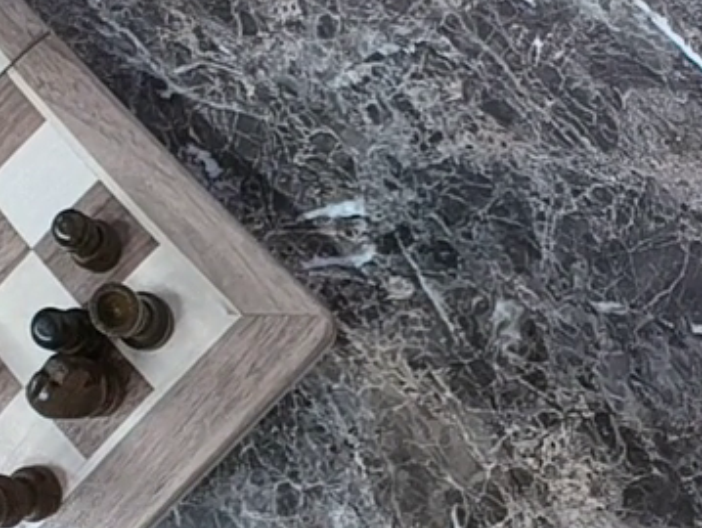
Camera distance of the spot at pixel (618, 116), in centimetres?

23.3 centimetres

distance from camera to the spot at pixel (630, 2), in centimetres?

24.3 centimetres

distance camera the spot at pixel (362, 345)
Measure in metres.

0.215 metres

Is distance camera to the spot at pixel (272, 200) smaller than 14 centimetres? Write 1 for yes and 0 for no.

0

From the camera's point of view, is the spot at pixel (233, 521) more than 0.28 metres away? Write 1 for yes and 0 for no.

0

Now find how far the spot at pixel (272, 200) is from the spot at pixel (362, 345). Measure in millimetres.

57 millimetres

